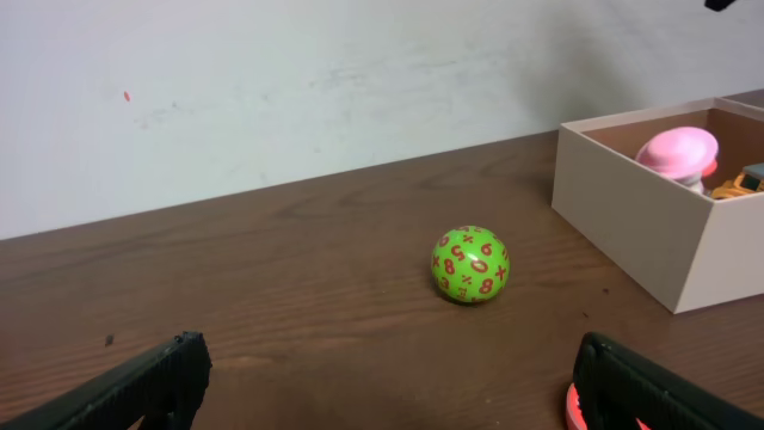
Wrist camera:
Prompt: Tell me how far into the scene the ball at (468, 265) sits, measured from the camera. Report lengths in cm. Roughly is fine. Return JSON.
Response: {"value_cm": 31}

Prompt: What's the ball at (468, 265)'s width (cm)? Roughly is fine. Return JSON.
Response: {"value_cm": 6}

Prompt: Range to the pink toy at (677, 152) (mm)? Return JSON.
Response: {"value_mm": 326}

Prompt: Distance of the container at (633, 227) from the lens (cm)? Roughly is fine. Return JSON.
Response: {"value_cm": 33}

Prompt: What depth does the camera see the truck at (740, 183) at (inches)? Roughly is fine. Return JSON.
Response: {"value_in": 14}

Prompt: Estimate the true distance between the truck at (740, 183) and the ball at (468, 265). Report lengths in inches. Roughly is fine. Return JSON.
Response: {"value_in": 11}

